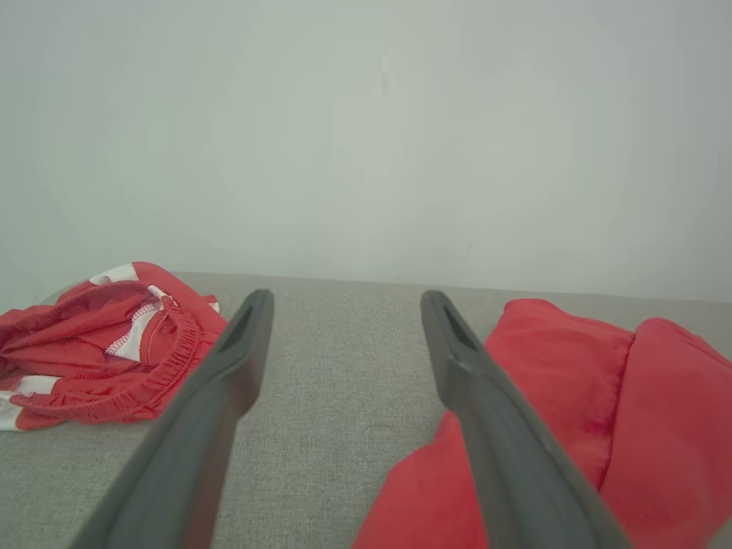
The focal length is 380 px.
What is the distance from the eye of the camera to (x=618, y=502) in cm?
21.7

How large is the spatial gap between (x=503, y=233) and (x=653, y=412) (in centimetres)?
44.8

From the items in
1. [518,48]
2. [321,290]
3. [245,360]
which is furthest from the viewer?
[518,48]

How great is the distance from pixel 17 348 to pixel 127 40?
1.504ft

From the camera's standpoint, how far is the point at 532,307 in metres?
0.356

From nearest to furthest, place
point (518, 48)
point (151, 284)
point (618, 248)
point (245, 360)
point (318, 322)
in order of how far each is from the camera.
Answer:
point (245, 360)
point (151, 284)
point (318, 322)
point (518, 48)
point (618, 248)

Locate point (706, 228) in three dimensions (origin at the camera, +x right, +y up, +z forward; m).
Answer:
(0.626, 0.085, 0.717)

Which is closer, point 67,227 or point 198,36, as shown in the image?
point 198,36

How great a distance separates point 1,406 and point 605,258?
85.5 centimetres

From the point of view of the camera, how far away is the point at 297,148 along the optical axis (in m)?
0.574

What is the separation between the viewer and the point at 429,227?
0.655 m

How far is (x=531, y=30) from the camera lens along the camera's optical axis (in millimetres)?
546

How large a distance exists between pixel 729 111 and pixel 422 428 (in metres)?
0.771

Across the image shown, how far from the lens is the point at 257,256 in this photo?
64.1 cm

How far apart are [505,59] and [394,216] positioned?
0.285 meters

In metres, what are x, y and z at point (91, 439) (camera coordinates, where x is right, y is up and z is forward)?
(-0.180, -0.109, 0.229)

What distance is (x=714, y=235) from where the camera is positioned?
28.59 inches

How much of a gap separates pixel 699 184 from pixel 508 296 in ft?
1.581

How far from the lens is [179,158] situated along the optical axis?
560 millimetres

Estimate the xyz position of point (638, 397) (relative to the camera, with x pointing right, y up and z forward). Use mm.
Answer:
(187, -85, 271)

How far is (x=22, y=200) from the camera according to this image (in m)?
0.556

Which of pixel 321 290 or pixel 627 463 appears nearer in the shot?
pixel 627 463

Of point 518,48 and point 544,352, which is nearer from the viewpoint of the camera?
point 544,352
